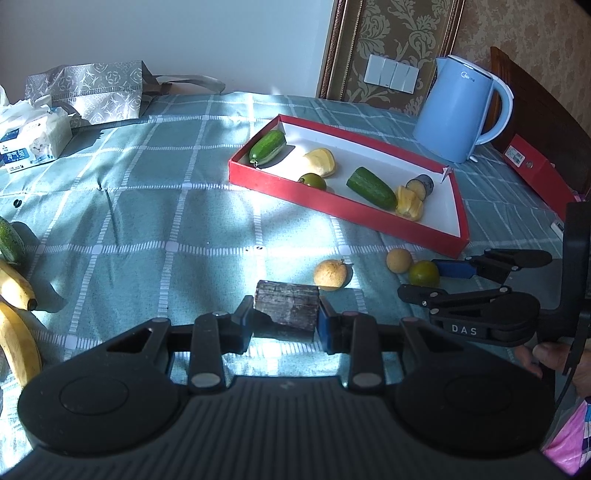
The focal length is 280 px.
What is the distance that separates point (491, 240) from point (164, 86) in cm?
85.1

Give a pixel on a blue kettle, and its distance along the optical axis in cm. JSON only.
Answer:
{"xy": [458, 111], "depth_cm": 46.3}

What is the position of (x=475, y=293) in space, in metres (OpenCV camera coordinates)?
(0.149, 0.047, 0.177)

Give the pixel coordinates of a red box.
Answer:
(536, 166)

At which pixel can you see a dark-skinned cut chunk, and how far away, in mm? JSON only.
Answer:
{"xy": [288, 308], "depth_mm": 133}

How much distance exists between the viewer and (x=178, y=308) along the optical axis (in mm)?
213

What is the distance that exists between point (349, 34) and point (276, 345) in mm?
727

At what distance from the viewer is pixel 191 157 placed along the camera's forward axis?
0.376 m

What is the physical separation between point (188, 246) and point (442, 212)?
35.2 centimetres

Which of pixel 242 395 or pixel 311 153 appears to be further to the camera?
pixel 311 153

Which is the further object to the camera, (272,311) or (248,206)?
(248,206)

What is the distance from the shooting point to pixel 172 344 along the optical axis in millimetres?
85

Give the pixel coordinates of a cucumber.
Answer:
(9,236)

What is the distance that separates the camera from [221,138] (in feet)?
1.393

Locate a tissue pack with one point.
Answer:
(33, 140)

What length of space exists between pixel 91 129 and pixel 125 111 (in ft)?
0.283

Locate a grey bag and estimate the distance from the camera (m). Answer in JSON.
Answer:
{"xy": [92, 92], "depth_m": 0.383}

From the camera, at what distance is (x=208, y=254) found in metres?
0.263

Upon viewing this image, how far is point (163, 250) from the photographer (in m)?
0.251

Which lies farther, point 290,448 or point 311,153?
point 311,153

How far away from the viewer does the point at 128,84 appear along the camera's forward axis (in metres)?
0.401

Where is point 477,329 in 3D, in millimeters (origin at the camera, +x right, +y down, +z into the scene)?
(131, 66, 148)

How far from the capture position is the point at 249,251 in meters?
0.272
